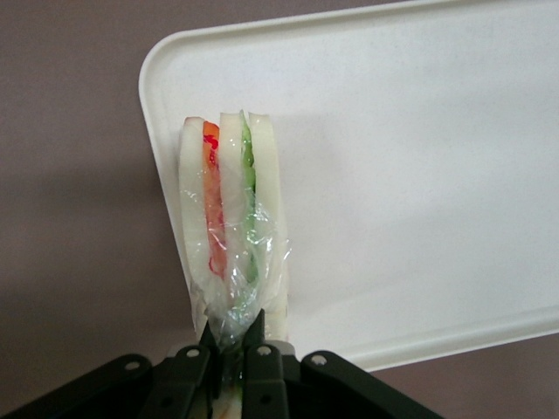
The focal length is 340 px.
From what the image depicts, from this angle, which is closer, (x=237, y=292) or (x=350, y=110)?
(x=237, y=292)

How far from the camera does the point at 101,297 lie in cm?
25.0

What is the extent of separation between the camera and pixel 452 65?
230 mm

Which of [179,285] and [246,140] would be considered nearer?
[246,140]

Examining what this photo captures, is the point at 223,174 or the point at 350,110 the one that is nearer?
the point at 223,174

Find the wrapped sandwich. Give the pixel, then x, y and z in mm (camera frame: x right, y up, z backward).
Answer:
(230, 253), at (-20, -15, -131)

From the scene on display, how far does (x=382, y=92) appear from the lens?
22.9 centimetres

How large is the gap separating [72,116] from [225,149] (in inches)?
5.54

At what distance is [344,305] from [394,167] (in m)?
0.115

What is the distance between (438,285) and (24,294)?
0.316m

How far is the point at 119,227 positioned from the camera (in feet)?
0.779

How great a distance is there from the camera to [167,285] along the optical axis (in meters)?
0.253

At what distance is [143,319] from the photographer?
0.259m

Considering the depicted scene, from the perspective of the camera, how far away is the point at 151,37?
20.7cm

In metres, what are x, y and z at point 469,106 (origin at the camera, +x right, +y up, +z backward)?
(0.133, 0.076, -0.238)

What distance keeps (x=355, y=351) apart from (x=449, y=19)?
25.5 cm

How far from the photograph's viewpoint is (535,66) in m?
0.236

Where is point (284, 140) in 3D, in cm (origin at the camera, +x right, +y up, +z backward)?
(0.2, 5.0, -23.0)
